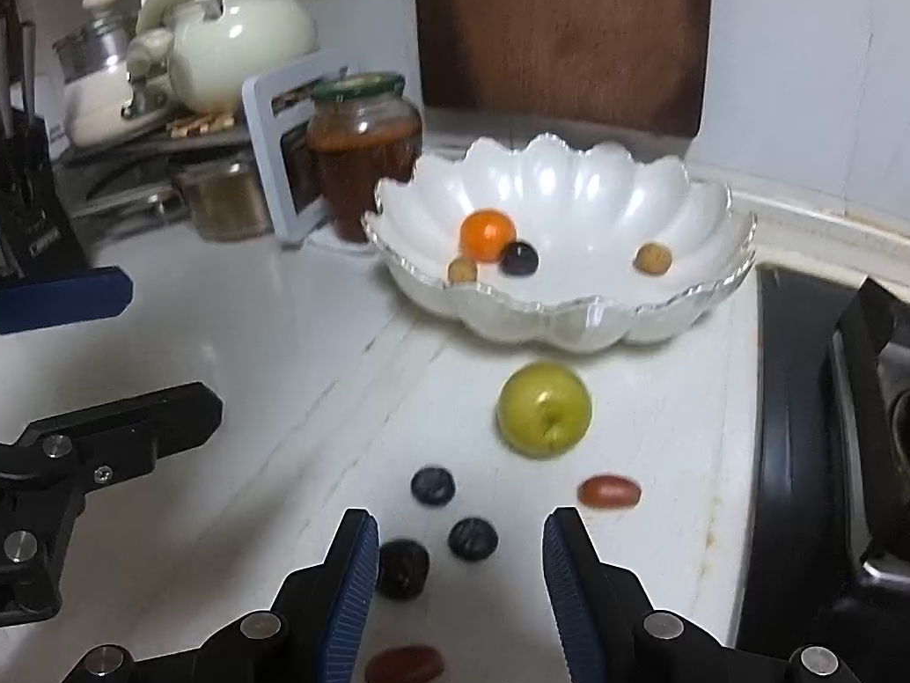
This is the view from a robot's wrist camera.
From the lens, the wrinkled dark fruit @ [402, 569] is about 8.5 inches away.
The breadth of the smooth green apple is about 2.0 inches.
Weighing the round orange fruit @ [486, 233] against the oval red date for camera distance, the nearer is the oval red date.
The distance between the lens and the smooth green apple is 10.3 inches.
